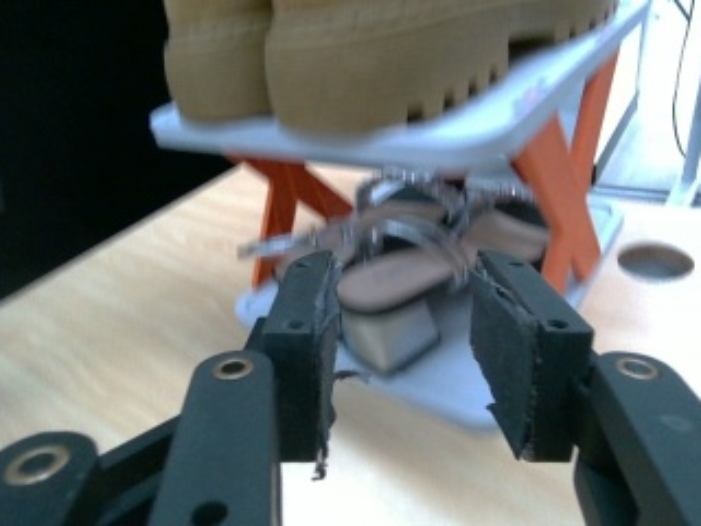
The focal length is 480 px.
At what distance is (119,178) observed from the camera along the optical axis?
1092 mm

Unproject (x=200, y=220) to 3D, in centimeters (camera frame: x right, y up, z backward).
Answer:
(-18.1, 5.2, -58.1)

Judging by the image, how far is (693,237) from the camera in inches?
14.06

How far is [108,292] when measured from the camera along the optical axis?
0.485 meters

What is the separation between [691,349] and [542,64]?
192 millimetres

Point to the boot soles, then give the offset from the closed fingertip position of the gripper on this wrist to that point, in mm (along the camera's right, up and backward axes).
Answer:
(384,55), offset (1, 85, -67)

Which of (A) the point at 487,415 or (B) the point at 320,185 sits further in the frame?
(B) the point at 320,185

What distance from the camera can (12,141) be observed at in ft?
3.020

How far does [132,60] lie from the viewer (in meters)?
1.085

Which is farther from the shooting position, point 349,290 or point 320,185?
point 320,185

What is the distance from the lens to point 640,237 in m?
0.371

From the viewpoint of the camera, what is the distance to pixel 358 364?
0.312m

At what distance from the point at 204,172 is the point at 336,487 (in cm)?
112.1

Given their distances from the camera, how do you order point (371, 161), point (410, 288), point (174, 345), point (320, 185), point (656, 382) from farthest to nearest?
point (320, 185) > point (174, 345) > point (410, 288) > point (371, 161) > point (656, 382)

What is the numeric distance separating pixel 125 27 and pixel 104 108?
0.193 metres

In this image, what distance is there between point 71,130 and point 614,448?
1.161m

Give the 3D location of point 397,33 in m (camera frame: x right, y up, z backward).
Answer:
(0.018, 0.085, -0.176)

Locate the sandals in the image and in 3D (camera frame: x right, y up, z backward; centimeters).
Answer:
(399, 257), at (3.3, 0.4, -31.5)

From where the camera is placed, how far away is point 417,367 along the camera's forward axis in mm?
302
